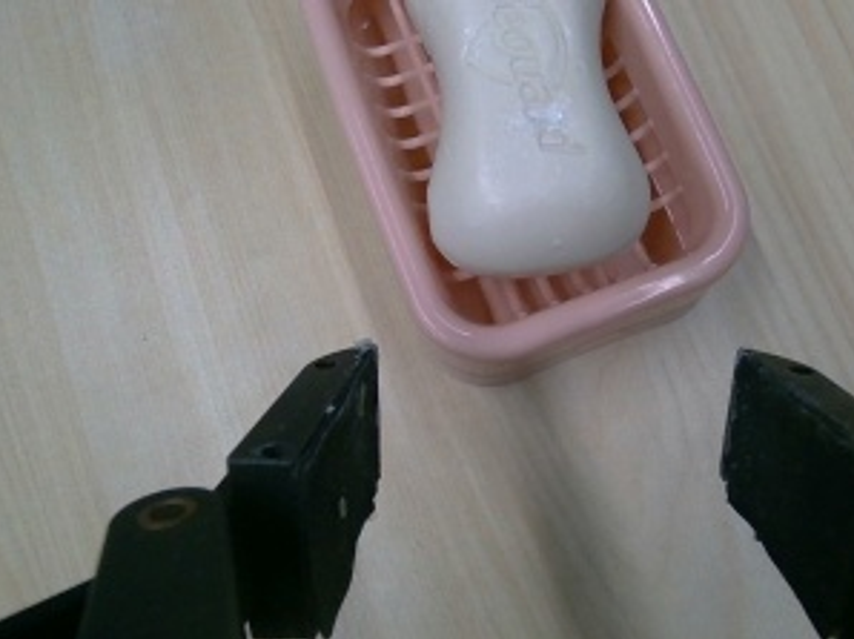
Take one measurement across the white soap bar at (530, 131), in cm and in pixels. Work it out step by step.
Real size ≈ 4.0 cm
Opposite edges: (439, 141), (621, 122)
Size in the image = √((621 − 439)² + (141 − 122)²) = 183 px
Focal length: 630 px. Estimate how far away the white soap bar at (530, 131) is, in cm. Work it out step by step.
Depth = focal length × real size ÷ size in the image = 630 × 4.0 ÷ 183 = 13.8 cm
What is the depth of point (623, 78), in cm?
16.8
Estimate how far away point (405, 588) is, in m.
0.164
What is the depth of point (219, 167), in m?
0.181
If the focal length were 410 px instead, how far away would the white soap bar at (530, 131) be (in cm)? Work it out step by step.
Depth = focal length × real size ÷ size in the image = 410 × 4.0 ÷ 183 = 9.0 cm
